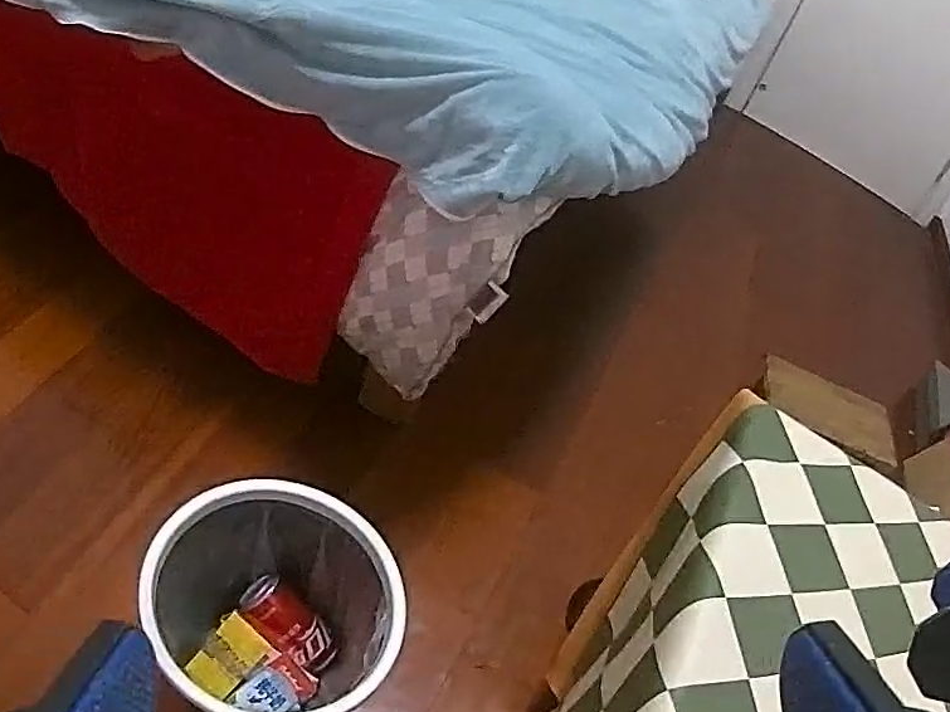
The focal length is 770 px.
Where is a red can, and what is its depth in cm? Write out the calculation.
Position in the image: (272, 608)
Endpoints: (250, 585), (329, 665)
Apparent size = √((329 - 250)² + (665 - 585)²) = 112 px
Actual size ≈ 12.0 cm
Depth = focal length · actual size / apparent size = 770 · 12.0 / 112 = 82.5 cm
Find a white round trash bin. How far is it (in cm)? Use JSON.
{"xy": [238, 535], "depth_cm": 74.5}
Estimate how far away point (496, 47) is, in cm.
73.9
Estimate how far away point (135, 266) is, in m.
1.062
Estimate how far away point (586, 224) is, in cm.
169.9
